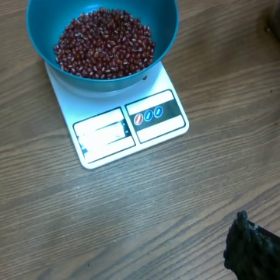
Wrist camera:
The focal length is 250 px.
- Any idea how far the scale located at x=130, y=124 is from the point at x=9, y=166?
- 16.7 centimetres.
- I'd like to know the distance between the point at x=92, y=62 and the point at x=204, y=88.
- 16.9 centimetres.
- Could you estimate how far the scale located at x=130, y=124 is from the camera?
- 33.1 centimetres.
